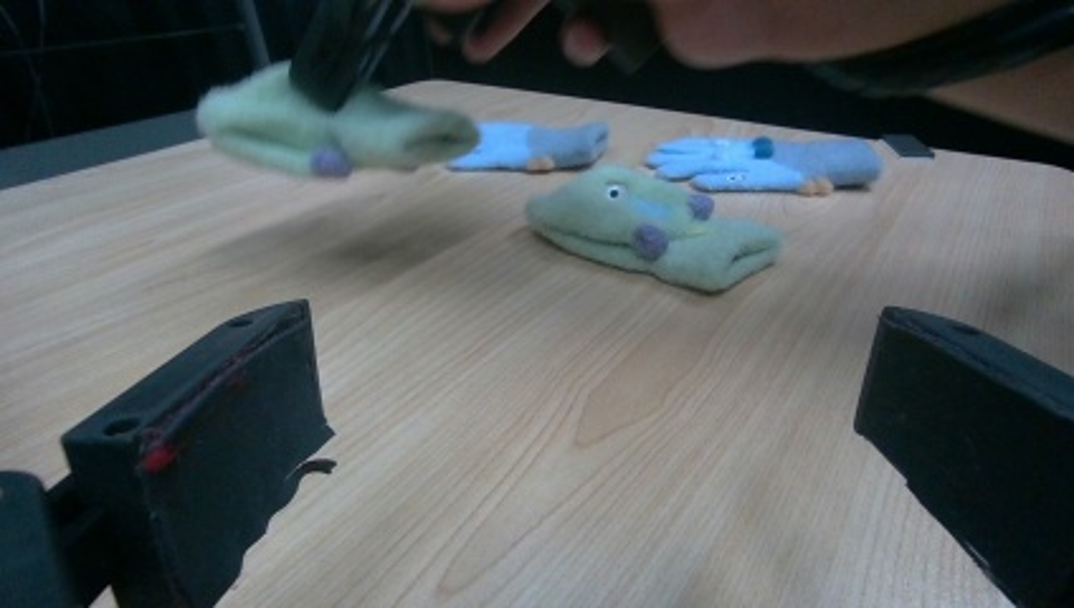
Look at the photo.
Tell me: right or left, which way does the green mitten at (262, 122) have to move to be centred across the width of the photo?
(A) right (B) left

A

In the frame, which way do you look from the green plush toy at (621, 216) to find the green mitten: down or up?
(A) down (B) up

B

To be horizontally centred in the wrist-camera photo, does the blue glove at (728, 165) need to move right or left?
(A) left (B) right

A

